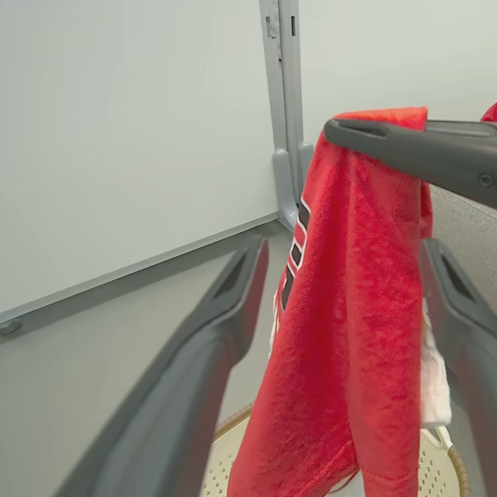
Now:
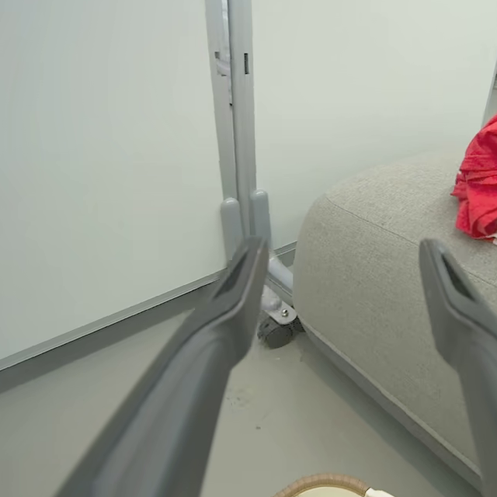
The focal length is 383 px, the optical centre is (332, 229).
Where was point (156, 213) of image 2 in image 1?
[218, 161]
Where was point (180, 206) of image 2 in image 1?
[238, 155]
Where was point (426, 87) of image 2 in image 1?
[471, 39]
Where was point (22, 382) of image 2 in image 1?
[117, 295]
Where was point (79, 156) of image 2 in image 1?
[157, 111]
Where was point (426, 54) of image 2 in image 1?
[472, 6]
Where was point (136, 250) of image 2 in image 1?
[203, 192]
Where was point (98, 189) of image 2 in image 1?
[172, 140]
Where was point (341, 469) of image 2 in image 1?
hidden
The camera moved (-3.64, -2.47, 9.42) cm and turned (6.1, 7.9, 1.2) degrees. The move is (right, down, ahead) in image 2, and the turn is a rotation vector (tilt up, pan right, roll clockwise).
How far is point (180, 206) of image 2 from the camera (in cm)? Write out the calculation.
In image 1: (238, 155)
Lens distortion: small
Without the rotation = (238, 155) rotated by (-6.1, -7.9, -1.2) degrees = (180, 197)
Disparity in y = 197 - 206 = -9 px, too small to triangulate
Depth: about 68.3 cm
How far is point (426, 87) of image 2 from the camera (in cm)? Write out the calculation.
In image 1: (471, 39)
Lens distortion: small
Without the rotation = (471, 39) rotated by (-6.1, -7.9, -1.2) degrees = (406, 91)
Disparity in x = 406 - 426 = -20 px
Pixels from centre = 406 - 332 = 74 px
Depth = (focal length * move right - pixels from centre * move ahead) / disparity = (383 * (-3.64) - 74 * 9.42) / (-20) = (-1394.12 - 697.08) / (-20) = -2091.2 / (-20) = 104.6 cm
